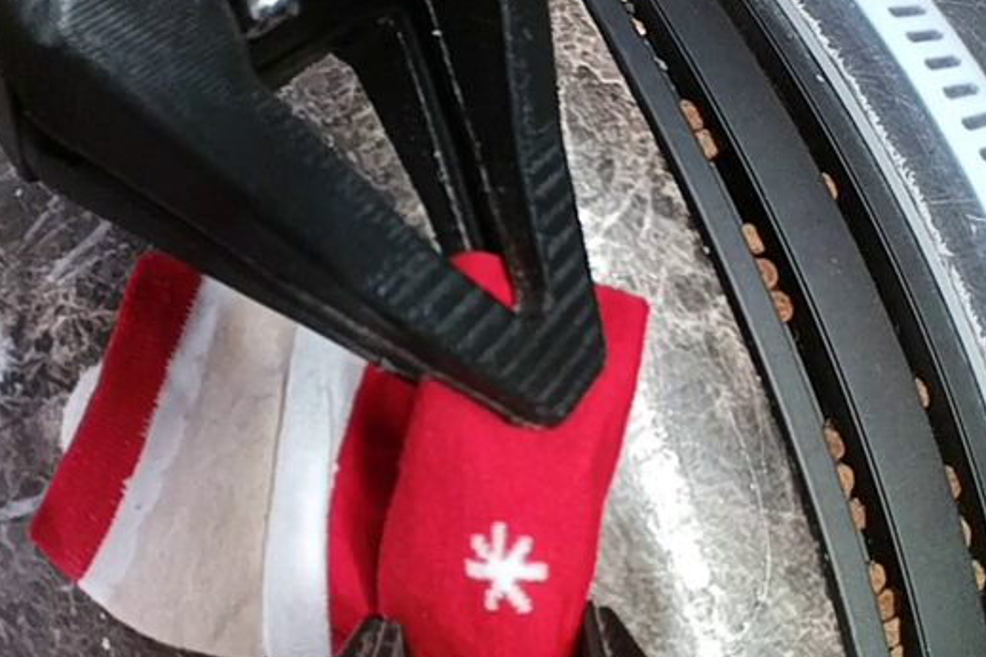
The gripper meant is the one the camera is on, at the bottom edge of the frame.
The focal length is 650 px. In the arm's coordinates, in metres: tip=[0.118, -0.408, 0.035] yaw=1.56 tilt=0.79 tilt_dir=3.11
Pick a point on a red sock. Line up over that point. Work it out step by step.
Red sock: pixel (493, 526)
Spot straight below the gripper: (488, 632)
Offset right in the picture: about 0.001 m
Offset up in the picture: about 0.016 m
Picture right, in the arm's axes = (cos(yaw), sin(yaw)) = (cos(1.56), sin(1.56)) = (0.011, 1.000)
Picture up, in the arm's axes = (-sin(yaw), cos(yaw)) = (-1.000, 0.011)
Move = offset right * picture right + offset up * picture up = 0.001 * (0.011, 1.000) + 0.016 * (-1.000, 0.011) = (-0.016, 0.001) m
Goal = tip + move = (0.118, -0.408) + (-0.016, 0.001) = (0.102, -0.407) m
Distance to move = sqrt((-0.016)^2 + 0.001^2) = 0.016 m
Already lined up (within 0.02 m)? 0.016 < 0.02, so yes
